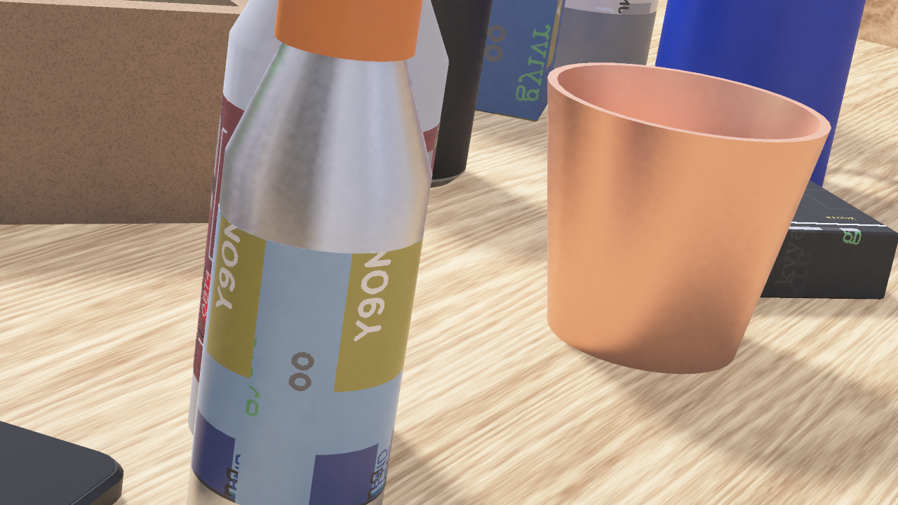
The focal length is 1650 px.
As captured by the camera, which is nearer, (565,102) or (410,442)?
(410,442)

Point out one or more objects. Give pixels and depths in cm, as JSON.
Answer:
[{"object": "cup", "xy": [667, 209], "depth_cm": 48.5}]

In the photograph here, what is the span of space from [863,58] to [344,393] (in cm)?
80.4

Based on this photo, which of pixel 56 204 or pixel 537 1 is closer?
pixel 56 204

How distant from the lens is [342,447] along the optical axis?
358 mm

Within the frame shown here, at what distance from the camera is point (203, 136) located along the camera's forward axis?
0.568 metres

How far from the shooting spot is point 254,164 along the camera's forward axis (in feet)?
1.119

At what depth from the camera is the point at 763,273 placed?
1.677 feet

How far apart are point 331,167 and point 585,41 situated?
0.552 meters

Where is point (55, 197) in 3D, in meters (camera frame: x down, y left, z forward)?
(-0.018, 0.132, 0.553)

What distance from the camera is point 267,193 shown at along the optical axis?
1.114 ft

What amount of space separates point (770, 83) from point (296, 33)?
396 millimetres

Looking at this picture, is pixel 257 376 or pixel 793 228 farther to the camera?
pixel 793 228

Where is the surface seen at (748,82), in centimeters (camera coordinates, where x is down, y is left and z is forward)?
(-7.2, -12.6, 69.6)

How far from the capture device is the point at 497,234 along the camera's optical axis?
0.617 metres

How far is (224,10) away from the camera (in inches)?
22.05

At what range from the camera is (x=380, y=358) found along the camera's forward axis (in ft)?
1.169

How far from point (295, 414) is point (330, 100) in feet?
0.222
